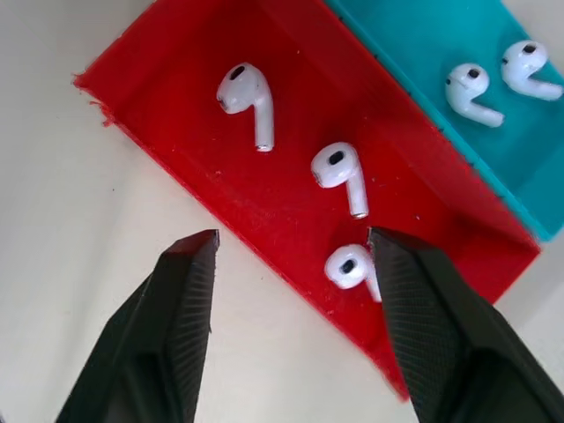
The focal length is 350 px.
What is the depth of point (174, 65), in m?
0.164
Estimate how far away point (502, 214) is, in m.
0.164
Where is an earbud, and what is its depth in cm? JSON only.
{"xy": [243, 88], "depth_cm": 15.8}
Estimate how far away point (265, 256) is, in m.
0.181
